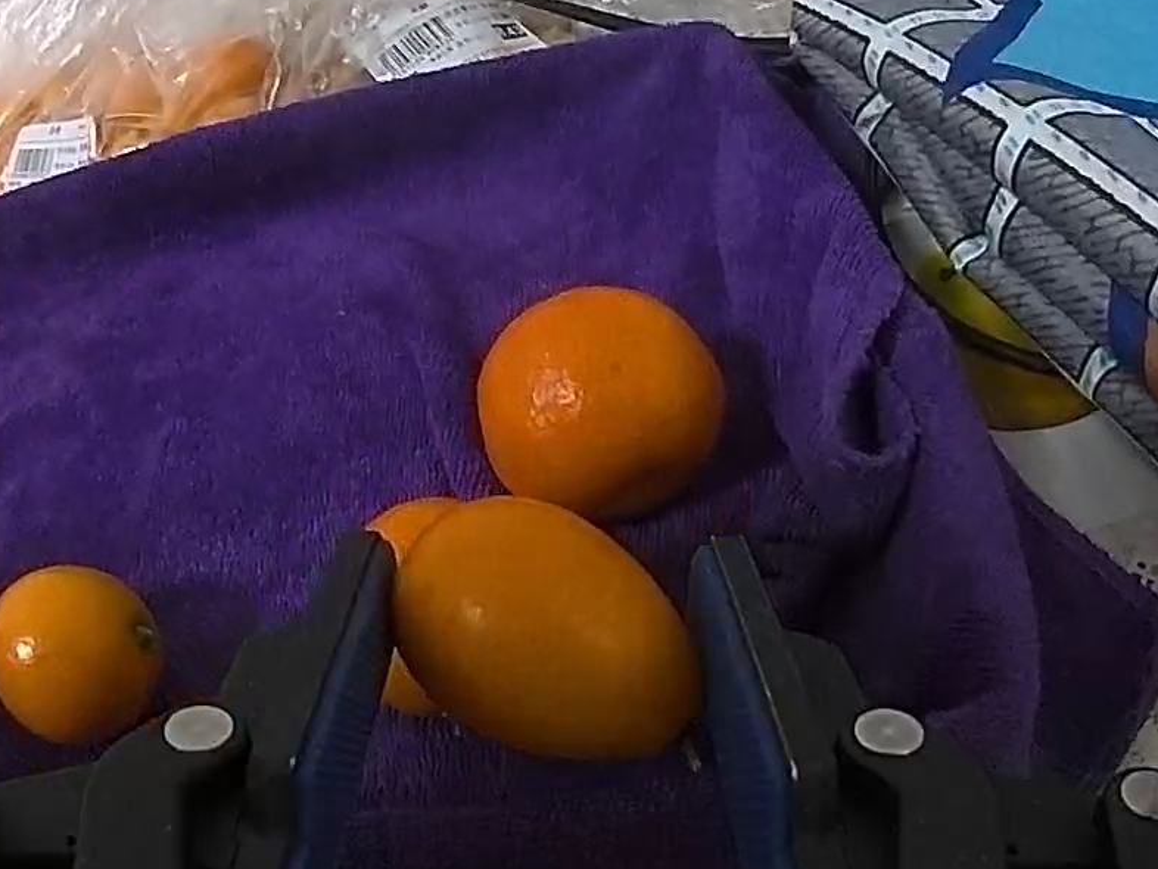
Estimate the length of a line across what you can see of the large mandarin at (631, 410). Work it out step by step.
Actual size ≈ 4.3 cm
Edge pixels: (482, 362), (718, 438)
Size in the image = √((718 − 482)² + (438 − 362)²) = 248 px
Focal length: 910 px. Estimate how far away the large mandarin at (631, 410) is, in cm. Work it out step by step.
Depth = focal length × actual size ÷ size in the image = 910 × 4.3 ÷ 248 = 15.8 cm
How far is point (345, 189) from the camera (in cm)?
25.9
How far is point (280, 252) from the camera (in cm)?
25.5
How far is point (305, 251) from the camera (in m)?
0.254
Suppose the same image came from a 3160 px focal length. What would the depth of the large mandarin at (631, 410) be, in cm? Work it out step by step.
Depth = focal length × actual size ÷ size in the image = 3160 × 4.3 ÷ 248 = 54.8 cm
